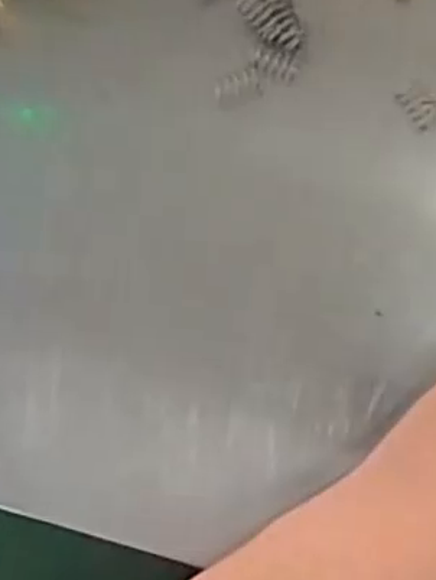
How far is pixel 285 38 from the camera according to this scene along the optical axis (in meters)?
0.307

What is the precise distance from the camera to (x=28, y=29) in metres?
0.349

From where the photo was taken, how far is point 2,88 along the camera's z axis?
1.129 feet

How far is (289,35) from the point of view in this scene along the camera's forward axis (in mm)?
307

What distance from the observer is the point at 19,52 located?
0.348 metres

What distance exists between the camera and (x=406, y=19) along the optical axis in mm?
317

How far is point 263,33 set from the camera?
0.309 meters

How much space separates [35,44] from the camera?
348mm
